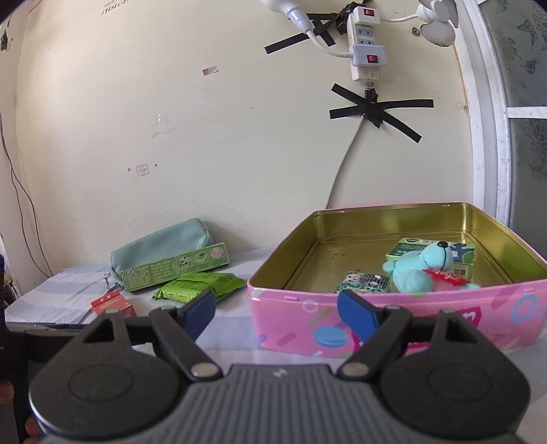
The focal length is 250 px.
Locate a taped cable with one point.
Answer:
[345,161]

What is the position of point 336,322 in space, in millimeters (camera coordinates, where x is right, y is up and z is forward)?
(45, -70, 192)

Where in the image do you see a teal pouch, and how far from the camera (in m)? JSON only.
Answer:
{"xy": [157, 243], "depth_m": 0.474}

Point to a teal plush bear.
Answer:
(419, 270)

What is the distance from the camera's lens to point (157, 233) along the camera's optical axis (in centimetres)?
48.3

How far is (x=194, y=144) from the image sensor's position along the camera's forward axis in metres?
0.477

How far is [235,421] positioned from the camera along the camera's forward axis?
0.130 feet

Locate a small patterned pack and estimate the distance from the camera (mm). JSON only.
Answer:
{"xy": [364, 282], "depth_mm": 276}

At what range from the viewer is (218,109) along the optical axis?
1.482ft

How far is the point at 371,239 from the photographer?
460 millimetres

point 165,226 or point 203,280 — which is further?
point 165,226

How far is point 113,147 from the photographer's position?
0.482m

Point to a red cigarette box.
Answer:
(111,304)

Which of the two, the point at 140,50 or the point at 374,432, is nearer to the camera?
the point at 374,432

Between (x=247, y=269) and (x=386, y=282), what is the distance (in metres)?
0.242

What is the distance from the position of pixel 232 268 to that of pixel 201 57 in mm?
434

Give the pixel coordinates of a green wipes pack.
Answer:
[198, 285]

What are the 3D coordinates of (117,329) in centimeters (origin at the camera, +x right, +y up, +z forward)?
(-5.3, -3.1, 6.7)

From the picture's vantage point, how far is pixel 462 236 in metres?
0.385

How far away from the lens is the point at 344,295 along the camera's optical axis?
123mm

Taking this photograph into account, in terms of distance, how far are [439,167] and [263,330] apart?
19.27 inches

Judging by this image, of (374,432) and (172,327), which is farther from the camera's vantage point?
(172,327)

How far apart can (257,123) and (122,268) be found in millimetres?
386
